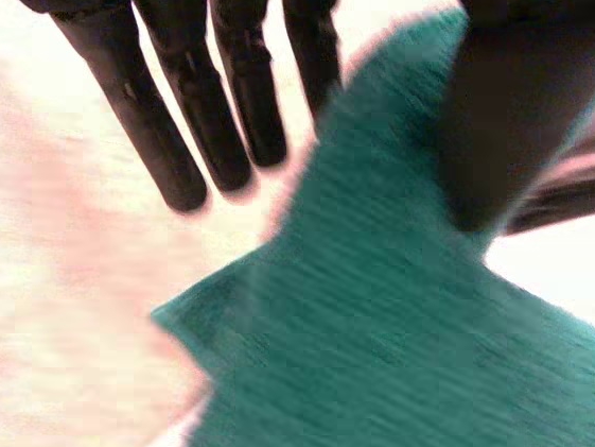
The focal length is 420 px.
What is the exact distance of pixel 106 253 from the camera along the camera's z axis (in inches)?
23.23

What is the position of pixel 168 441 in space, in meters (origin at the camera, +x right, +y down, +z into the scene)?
(-0.171, 0.287, 0.552)

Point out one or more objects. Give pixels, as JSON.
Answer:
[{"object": "teal terry towel", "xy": [409, 343]}]

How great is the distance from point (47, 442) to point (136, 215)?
307mm

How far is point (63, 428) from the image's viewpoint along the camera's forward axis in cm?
52.1

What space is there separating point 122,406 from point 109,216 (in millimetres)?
261

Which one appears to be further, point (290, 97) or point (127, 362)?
point (290, 97)

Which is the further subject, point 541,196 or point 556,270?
point 541,196

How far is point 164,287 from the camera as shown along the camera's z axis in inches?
24.60

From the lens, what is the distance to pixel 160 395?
1.939ft

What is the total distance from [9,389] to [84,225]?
0.216m

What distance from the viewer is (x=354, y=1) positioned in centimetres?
101.1

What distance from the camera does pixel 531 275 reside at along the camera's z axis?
0.439 meters

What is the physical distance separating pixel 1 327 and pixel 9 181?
185 millimetres

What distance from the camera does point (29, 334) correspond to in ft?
1.711

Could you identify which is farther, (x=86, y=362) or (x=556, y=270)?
(x=86, y=362)

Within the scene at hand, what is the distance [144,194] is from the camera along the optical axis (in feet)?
2.089

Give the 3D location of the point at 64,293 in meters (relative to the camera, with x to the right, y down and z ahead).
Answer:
(-0.307, 0.092, 0.551)
